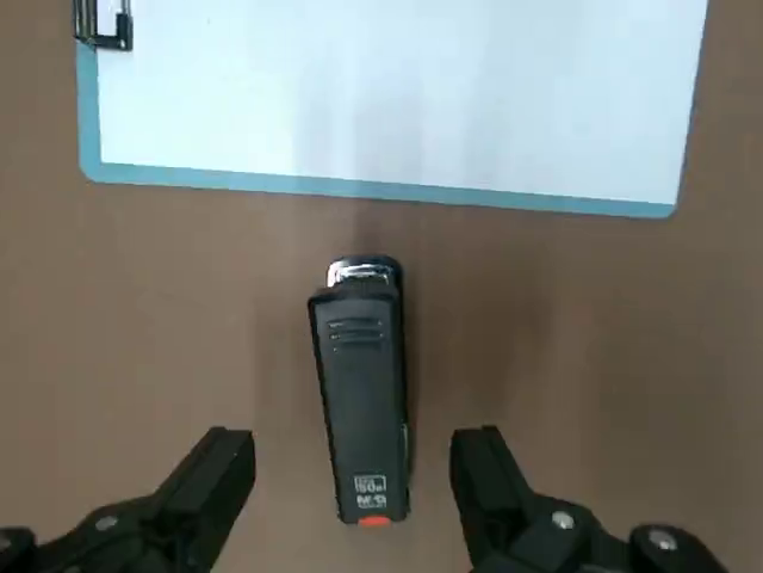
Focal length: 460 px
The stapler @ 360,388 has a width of 3.3 cm.
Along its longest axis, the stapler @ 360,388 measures 12.6 cm.
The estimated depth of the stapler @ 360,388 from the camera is 17.6 cm.
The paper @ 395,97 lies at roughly 23.1 cm from the camera.
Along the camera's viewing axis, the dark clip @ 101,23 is 22.1 cm out.
